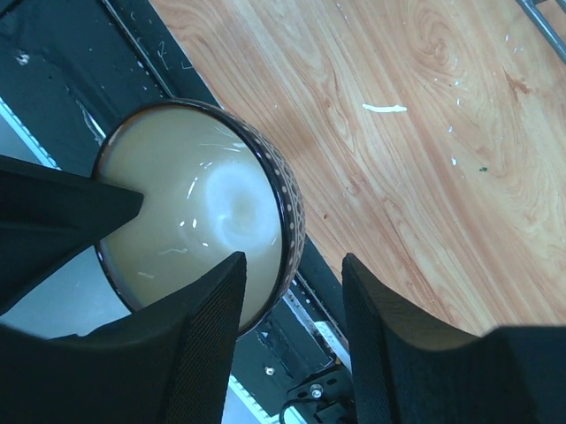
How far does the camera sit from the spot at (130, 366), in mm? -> About 53 millimeters
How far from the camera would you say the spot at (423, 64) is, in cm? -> About 27.9 centimeters
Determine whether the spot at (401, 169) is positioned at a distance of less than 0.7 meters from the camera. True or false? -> True
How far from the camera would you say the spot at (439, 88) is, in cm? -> About 28.3 centimeters
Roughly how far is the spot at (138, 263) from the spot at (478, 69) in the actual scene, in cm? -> About 26.9 centimeters
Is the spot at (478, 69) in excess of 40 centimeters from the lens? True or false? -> False
